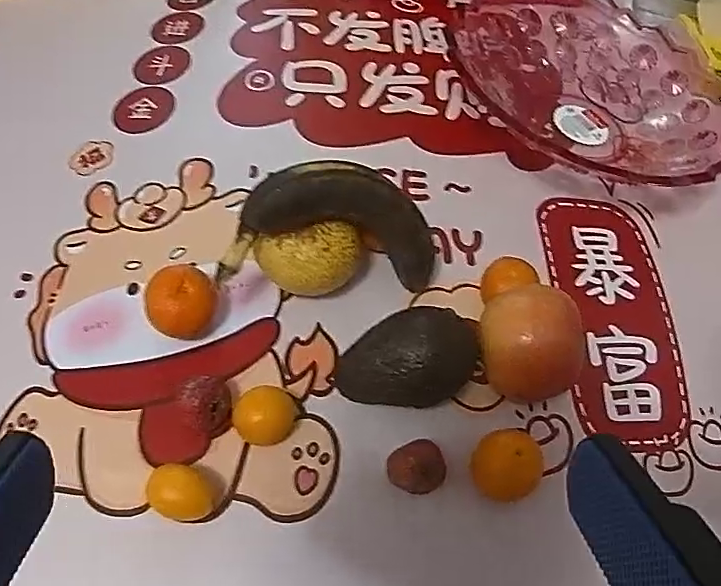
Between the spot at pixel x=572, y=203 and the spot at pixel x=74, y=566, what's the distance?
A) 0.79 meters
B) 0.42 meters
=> B
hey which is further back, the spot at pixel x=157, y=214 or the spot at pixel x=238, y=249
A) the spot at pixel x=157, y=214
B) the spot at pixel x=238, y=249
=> A
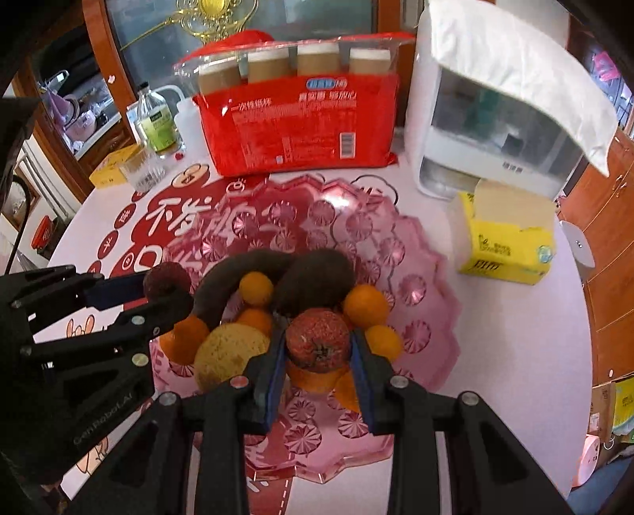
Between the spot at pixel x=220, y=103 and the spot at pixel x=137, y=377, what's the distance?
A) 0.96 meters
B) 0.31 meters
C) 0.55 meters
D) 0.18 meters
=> B
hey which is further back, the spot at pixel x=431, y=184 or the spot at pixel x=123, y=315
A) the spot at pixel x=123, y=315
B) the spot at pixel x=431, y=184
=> B
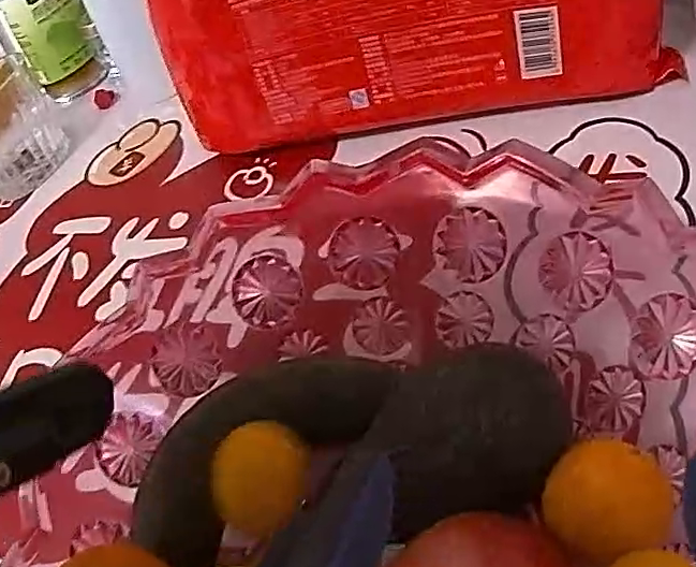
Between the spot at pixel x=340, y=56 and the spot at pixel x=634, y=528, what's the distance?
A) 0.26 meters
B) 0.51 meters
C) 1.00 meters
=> A
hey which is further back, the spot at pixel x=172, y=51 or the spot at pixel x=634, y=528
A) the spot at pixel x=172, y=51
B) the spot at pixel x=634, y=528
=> A
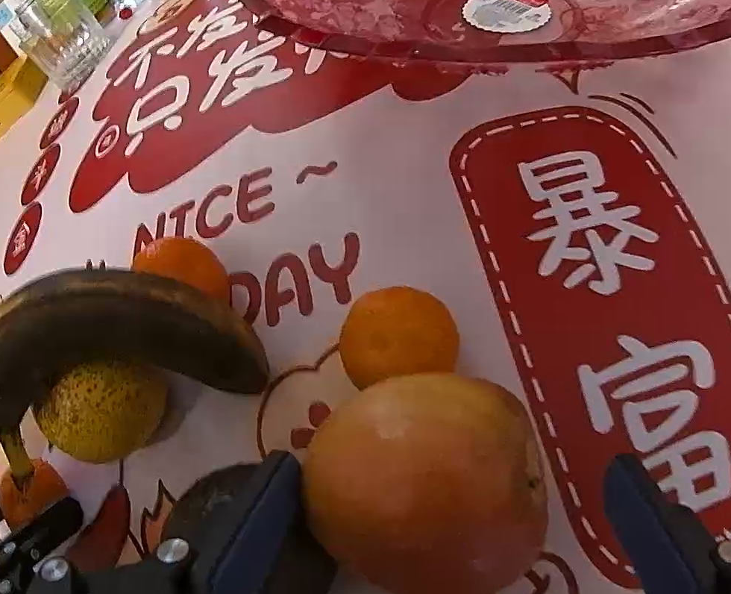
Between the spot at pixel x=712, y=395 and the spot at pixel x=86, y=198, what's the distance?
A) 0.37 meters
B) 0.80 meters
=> A
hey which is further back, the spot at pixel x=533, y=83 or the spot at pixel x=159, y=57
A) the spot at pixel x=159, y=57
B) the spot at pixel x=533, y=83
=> A
